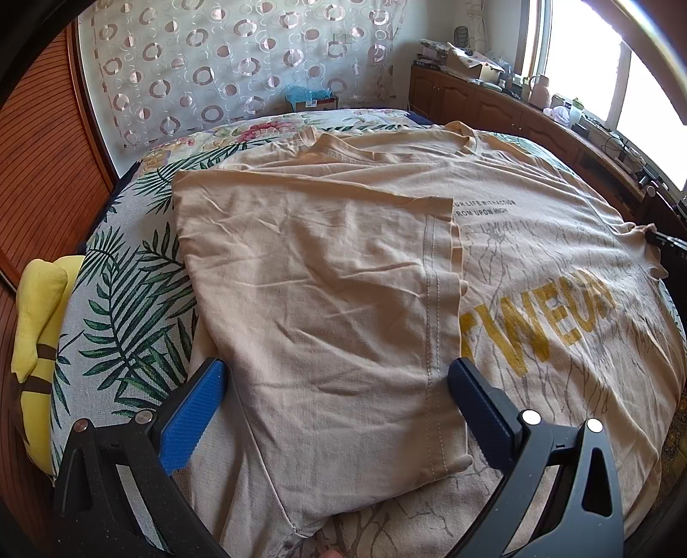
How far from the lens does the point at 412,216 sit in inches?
6.60

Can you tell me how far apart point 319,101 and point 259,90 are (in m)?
0.442

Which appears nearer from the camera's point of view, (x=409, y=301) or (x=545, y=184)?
(x=409, y=301)

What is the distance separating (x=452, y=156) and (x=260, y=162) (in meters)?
0.190

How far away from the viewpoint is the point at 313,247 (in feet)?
0.479

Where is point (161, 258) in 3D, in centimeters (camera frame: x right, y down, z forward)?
(-12.2, -2.1, 15.5)

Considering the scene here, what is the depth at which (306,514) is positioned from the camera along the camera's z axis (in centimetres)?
7.2

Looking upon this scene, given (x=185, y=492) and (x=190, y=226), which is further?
(x=190, y=226)

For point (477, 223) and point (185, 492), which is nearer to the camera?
point (185, 492)

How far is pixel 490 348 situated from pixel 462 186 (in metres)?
0.148

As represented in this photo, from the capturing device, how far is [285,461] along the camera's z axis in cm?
8.5

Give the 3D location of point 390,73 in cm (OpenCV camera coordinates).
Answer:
(40.9, -163.3, 148.6)

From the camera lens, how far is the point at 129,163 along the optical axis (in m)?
1.361

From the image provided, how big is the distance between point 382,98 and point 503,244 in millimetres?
2093

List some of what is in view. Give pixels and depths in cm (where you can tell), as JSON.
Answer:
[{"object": "beige T-shirt", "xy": [537, 241], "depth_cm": 16.0}, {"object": "yellow plush", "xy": [39, 309]}, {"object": "bed cover", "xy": [129, 301], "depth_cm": 13.3}]

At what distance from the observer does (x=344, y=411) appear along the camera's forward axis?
0.320 ft

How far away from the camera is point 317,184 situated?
17.6 centimetres

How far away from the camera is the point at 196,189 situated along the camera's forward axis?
0.170 metres
